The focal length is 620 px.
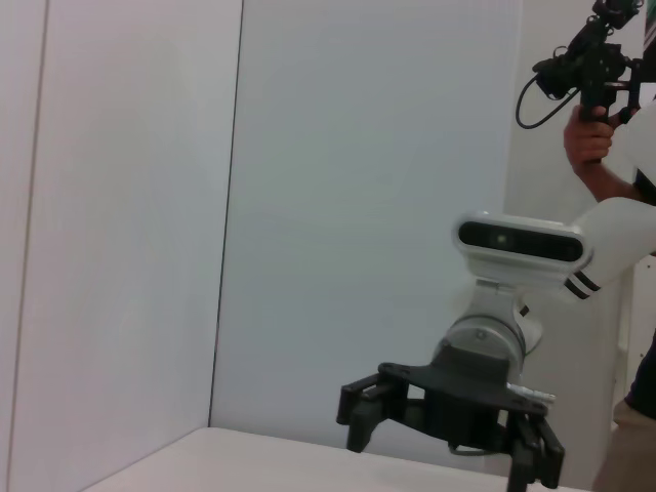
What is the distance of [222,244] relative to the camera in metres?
0.85

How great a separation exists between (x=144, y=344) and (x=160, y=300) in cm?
5.4

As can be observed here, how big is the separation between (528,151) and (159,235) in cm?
89.2

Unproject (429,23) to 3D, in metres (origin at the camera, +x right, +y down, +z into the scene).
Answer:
(0.139, -0.290, 0.806)

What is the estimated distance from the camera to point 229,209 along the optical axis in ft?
2.81

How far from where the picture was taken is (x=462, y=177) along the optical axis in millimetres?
797

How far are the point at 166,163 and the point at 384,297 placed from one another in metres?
0.32

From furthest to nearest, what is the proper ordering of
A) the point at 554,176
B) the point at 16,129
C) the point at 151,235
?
the point at 554,176 → the point at 151,235 → the point at 16,129

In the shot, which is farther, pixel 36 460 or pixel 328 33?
pixel 328 33

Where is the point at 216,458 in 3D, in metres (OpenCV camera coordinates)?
(-0.124, 0.250, 0.747)

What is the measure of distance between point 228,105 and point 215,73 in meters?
0.05

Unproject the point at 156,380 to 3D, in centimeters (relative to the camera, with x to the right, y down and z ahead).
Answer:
(-19.0, 15.3, 72.5)

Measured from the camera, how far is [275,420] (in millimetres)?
842

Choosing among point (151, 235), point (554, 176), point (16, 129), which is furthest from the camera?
point (554, 176)

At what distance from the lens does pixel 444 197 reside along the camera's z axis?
2.627 feet

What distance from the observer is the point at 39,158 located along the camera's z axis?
0.53m

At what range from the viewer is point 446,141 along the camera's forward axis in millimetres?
801

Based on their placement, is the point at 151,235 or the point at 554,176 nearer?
the point at 151,235

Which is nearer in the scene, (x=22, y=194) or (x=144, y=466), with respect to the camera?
(x=22, y=194)

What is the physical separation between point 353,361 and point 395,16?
1.484ft

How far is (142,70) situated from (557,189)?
942 mm

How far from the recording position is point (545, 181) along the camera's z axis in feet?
4.31

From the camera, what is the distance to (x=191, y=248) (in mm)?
777
